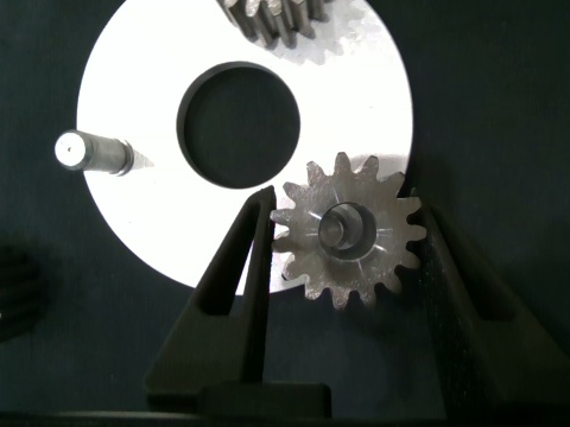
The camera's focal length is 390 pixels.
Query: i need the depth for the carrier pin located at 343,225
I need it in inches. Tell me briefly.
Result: It's 4 inches away.
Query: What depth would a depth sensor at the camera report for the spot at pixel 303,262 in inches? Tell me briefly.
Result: I'd estimate 4 inches.
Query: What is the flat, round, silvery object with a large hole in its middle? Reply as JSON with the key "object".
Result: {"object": "disc"}
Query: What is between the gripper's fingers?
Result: A silver metal gear is between the gripper's fingers.
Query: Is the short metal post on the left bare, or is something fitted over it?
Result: The post on the left is bare.
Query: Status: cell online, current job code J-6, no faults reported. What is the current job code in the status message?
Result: The current job code is J-6.
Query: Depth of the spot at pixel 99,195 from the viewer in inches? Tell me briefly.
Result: I'd say 6 inches.
